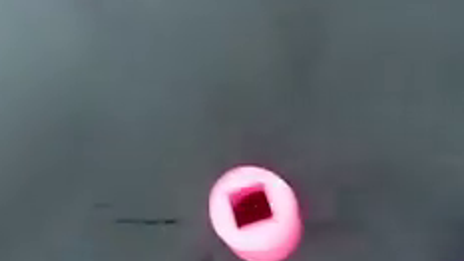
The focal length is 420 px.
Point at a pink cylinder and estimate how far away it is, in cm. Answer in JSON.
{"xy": [253, 208], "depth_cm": 18.2}
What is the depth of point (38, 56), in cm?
26.3
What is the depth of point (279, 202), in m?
0.171
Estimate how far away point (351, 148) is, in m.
0.227
